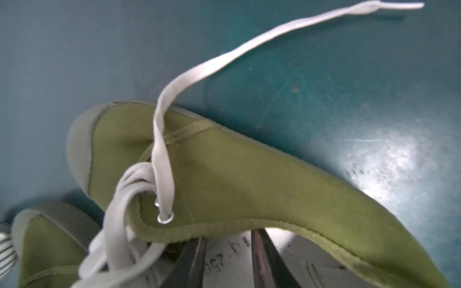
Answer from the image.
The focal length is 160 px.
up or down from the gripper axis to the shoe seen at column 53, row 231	down
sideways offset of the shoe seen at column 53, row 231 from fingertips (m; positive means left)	0.186
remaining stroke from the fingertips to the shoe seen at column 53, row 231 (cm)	4.9
